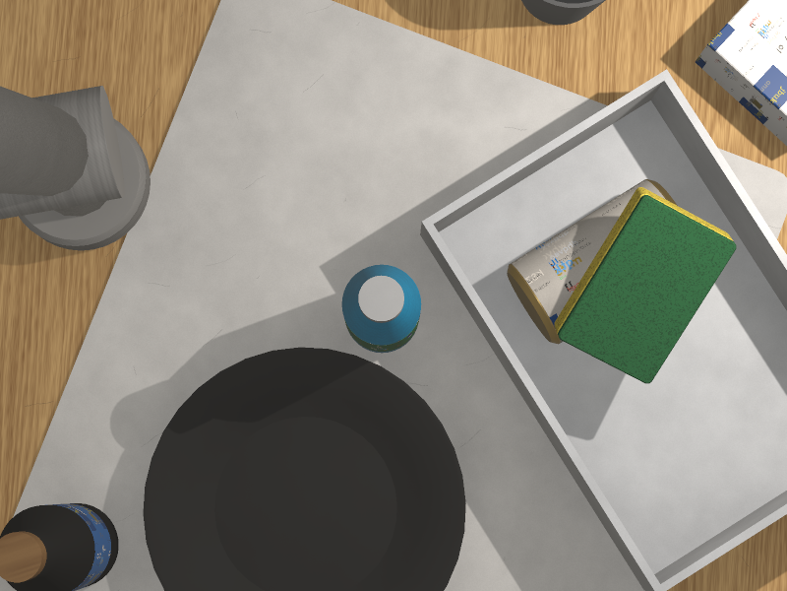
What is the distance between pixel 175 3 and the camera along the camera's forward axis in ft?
4.835

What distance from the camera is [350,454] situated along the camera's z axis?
1437 mm

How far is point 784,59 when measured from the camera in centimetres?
140.7

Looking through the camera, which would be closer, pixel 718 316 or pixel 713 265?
pixel 713 265

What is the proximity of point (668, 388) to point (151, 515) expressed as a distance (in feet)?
1.241

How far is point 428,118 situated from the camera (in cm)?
146.4

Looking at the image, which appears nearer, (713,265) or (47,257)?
(713,265)

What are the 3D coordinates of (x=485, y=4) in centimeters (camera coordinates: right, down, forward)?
(6.7, -21.3, 147.4)

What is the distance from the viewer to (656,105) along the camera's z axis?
145.6cm

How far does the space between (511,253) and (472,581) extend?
236 mm

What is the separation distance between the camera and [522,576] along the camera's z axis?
4.702 ft

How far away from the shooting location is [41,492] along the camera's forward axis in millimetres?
1438

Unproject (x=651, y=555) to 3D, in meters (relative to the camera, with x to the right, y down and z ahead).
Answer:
(0.184, 0.184, 1.432)

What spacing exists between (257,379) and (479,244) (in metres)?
0.187

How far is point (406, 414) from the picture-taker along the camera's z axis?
1.425 m

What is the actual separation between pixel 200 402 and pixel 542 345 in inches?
9.76
